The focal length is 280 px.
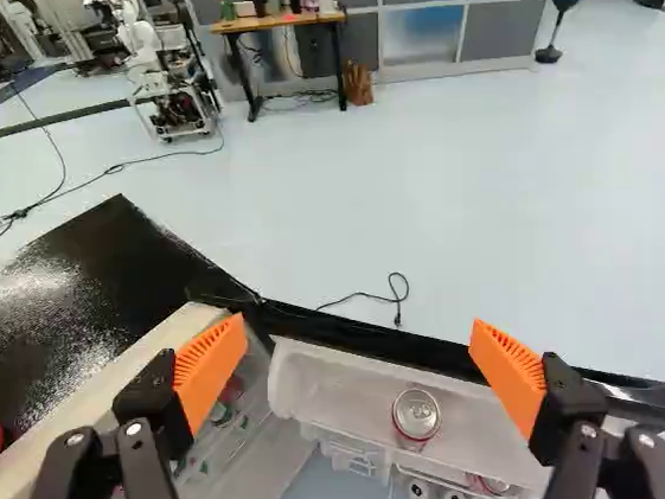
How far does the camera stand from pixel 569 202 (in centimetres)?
157.2

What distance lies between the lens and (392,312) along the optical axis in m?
1.239

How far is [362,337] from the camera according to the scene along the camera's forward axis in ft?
1.036

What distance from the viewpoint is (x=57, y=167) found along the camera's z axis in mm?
2594

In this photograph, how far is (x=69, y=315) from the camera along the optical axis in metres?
0.389

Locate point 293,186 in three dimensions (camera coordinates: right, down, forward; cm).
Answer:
(-25.9, -43.0, 203.3)

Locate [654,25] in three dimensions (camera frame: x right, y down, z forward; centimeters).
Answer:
(551.9, -388.7, 423.8)

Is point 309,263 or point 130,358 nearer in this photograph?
point 130,358

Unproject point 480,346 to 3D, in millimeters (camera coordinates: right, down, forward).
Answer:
(90, 59, 162)

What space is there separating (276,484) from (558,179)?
7.223 feet

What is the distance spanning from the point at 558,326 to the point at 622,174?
55.64 inches

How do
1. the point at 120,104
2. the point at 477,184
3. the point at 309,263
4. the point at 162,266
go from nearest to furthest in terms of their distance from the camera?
1. the point at 162,266
2. the point at 309,263
3. the point at 477,184
4. the point at 120,104

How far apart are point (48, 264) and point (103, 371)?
0.844ft

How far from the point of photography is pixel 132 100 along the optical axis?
2520mm

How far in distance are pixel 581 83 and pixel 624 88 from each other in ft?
1.296

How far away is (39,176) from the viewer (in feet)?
8.252

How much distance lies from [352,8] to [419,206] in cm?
240.2

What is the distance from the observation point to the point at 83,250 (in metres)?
0.476

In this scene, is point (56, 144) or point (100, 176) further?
point (56, 144)

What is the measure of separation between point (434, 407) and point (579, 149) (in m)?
2.532

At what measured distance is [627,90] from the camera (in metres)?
2.571

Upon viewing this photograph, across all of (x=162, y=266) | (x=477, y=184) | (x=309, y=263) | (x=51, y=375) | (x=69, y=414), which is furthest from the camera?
(x=477, y=184)

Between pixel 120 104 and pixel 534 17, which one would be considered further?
pixel 120 104
